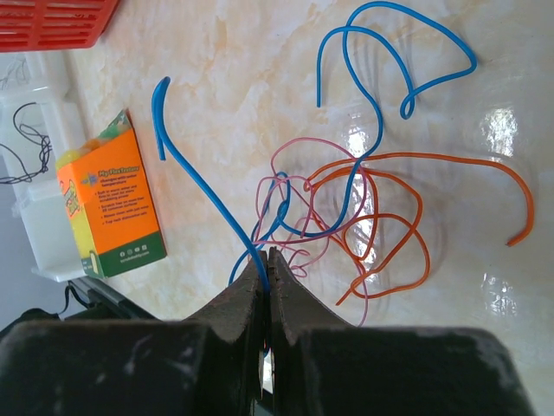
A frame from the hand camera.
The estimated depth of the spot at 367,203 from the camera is 17.3 cm.
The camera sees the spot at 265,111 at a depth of 20.9 cm.
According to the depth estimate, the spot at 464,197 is 13.9 cm from the camera.
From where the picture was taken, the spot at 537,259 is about 12.6 cm away.
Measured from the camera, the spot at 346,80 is 16.5 cm away.
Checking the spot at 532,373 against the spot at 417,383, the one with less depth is the spot at 417,383.
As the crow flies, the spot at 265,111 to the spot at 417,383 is 19.6 cm.
